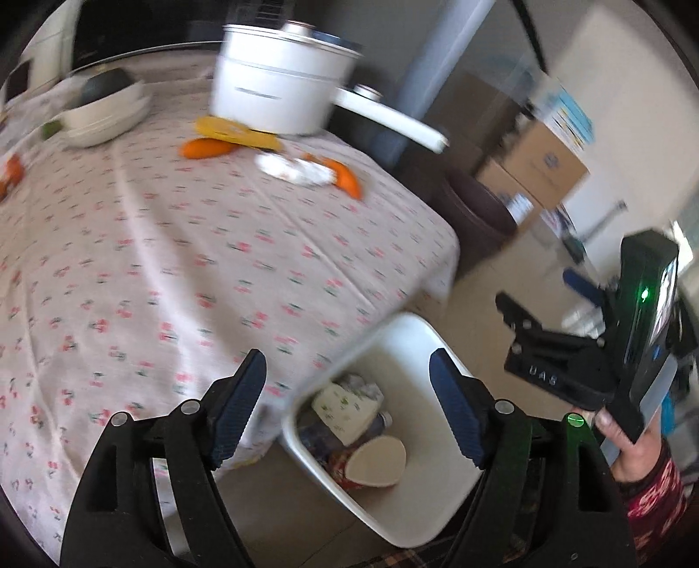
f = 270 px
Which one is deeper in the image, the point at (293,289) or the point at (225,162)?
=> The point at (225,162).
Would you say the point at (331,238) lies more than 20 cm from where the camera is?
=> Yes.
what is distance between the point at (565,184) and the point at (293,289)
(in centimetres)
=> 124.7 cm.
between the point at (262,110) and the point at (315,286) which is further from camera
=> The point at (262,110).
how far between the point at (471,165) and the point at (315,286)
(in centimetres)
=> 109.7 cm.
